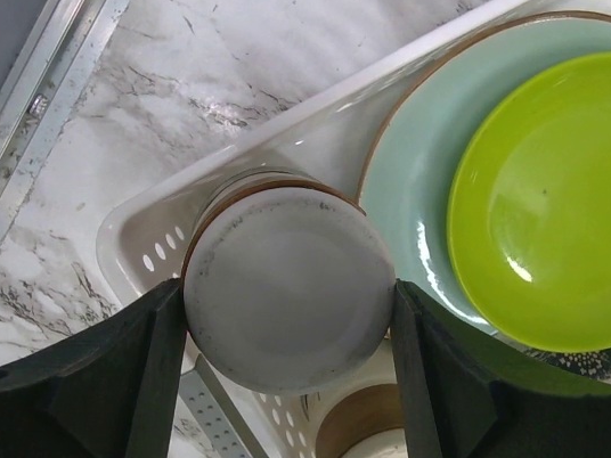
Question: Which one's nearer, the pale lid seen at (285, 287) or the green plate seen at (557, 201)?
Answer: The pale lid

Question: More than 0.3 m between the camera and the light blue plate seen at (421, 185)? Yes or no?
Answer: No

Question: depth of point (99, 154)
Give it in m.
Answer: Approx. 0.230 m

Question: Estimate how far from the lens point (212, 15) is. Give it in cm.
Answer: Approx. 21.9 cm

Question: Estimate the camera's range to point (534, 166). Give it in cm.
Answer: Approx. 22.2 cm

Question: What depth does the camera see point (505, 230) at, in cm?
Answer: Approx. 22.8 cm

